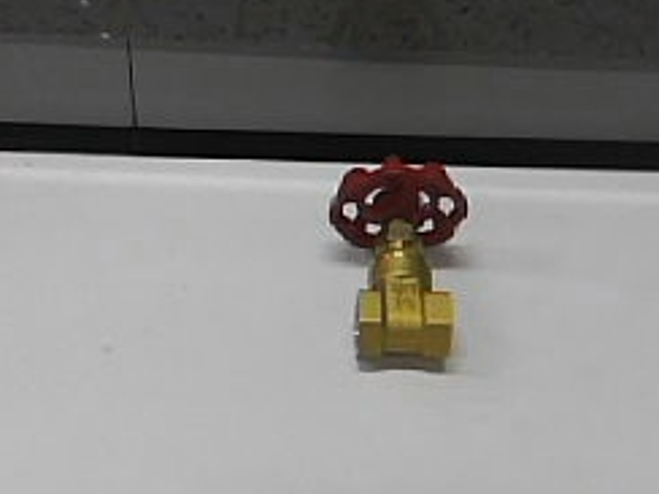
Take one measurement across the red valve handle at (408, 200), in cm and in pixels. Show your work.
Actual size ≈ 5.0 cm
Endpoints: (332, 204), (465, 198)
Apparent size = √((465 - 332)² + (204 - 198)²) = 133 px
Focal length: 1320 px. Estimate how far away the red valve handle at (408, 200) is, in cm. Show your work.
Depth = focal length · actual size / apparent size = 1320 · 5.0 / 133 = 49.6 cm
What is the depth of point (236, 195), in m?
0.542
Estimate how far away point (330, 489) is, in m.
0.439
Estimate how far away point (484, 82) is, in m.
0.546
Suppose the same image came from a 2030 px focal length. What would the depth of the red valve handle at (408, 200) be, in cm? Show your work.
Depth = focal length · actual size / apparent size = 2030 · 5.0 / 133 = 76.3 cm
